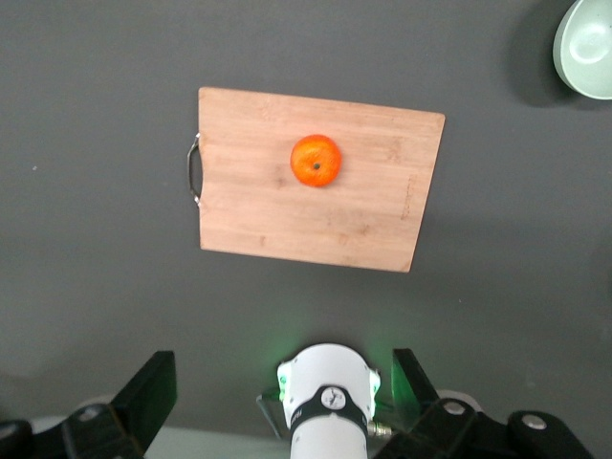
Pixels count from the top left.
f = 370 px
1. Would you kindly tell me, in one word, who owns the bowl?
Unknown
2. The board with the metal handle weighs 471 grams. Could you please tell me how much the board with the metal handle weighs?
The board weighs 471 grams.
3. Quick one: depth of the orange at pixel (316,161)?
46.3 cm.
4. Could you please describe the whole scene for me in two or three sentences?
An orange citrus fruit rests on a light wooden board with a metal handle, which lies on a plain grey surface. Part of a pale green bowl is visible in the top right corner. Along the bottom edge are black gripper parts and a white robotic piece with a green glow.
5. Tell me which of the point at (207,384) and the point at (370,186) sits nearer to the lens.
The point at (370,186).
